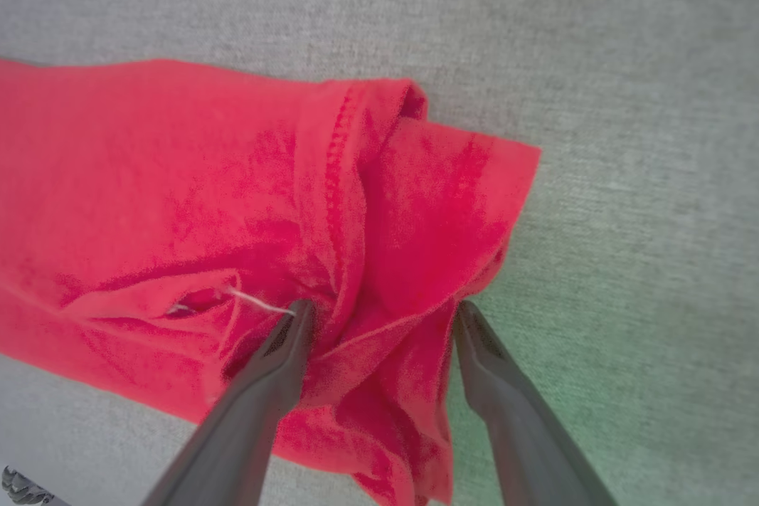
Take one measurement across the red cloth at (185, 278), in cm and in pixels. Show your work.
Actual span ≈ 13.0 cm
Opposite edges: (153, 406), (239, 73)
Span in the image = √((239 − 153)² + (406 − 73)²) = 344 px
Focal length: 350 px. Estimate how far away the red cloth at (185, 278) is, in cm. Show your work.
Distance from the camera = focal length × actual span ÷ span in the image = 350 × 13.0 ÷ 344 = 13.2 cm
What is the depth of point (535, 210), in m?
0.100
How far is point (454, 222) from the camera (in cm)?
9.2
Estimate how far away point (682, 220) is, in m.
0.091
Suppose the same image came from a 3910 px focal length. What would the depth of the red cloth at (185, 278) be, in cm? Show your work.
Distance from the camera = focal length × actual span ÷ span in the image = 3910 × 13.0 ÷ 344 = 147.8 cm
